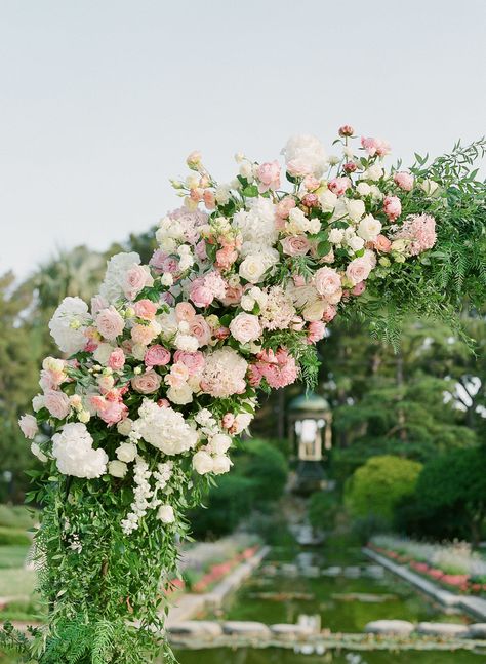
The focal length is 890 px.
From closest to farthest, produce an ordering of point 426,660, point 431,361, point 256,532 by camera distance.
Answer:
point 426,660
point 256,532
point 431,361

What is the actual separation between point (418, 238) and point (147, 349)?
1.31 m

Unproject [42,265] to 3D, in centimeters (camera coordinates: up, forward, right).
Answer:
(189, 2520, -569)

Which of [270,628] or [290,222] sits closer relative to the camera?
[290,222]

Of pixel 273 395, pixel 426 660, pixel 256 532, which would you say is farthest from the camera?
pixel 273 395

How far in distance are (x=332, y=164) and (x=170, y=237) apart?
0.84 m

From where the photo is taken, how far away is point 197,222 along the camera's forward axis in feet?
13.5

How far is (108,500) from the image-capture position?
3.84 m

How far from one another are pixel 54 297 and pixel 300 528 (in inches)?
429

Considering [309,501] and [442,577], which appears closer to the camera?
[442,577]

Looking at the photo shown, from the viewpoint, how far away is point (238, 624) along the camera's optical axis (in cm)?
980

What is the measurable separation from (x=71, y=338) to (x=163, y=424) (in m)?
0.63

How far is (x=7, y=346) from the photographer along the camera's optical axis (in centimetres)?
3098

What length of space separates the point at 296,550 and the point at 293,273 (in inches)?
781

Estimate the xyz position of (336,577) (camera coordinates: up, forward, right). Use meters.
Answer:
(-4.46, 16.16, 1.71)

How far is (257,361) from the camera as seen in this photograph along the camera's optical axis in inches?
161

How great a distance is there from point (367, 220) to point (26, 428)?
178 centimetres

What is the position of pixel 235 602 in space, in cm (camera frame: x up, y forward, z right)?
(-385, 1265, -11)

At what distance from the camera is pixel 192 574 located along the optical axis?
13.2 m

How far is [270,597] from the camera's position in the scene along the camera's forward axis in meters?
13.1

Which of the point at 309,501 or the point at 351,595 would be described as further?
the point at 309,501

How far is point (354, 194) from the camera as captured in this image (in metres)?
4.10

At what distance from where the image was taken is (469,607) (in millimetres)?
11562
